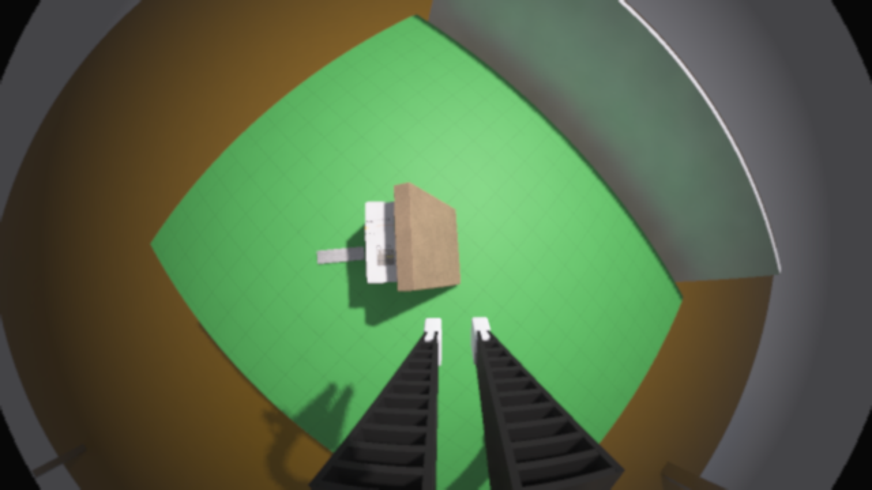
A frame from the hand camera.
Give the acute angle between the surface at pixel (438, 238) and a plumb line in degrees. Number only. 33
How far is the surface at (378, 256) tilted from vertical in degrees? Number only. 90
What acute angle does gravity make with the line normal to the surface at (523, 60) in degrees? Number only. 90
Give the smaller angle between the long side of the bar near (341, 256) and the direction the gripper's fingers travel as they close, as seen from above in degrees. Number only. 6
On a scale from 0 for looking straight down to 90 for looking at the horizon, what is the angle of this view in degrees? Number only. 12
